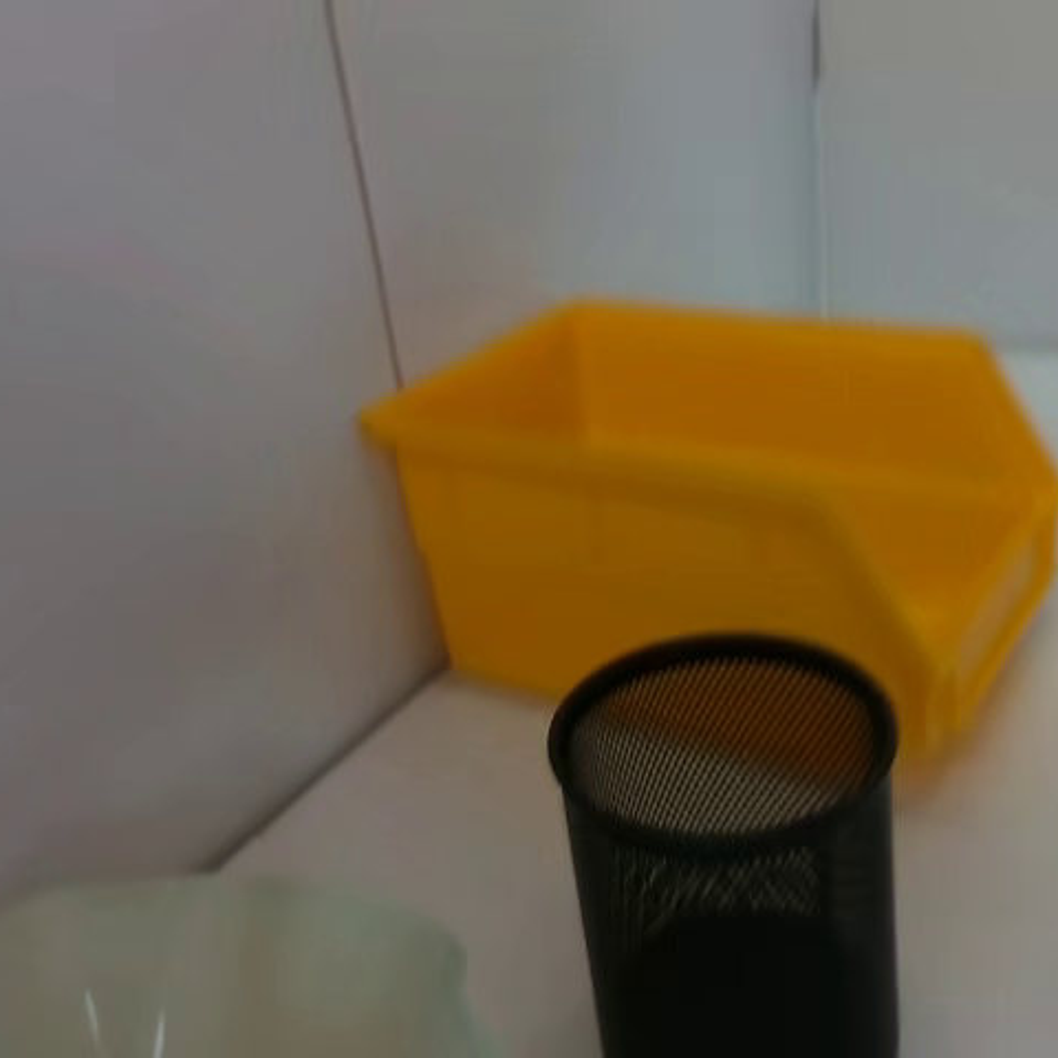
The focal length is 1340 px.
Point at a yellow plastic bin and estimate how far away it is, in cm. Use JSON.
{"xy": [631, 474], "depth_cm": 43.3}
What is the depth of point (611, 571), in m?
0.461
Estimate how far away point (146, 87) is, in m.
0.386
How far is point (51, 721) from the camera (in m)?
0.390
